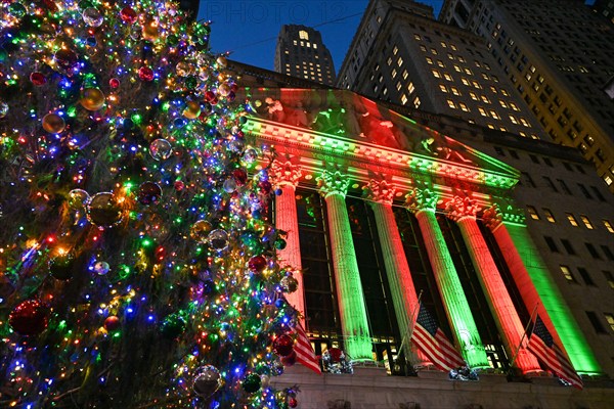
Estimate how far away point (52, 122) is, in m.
5.703
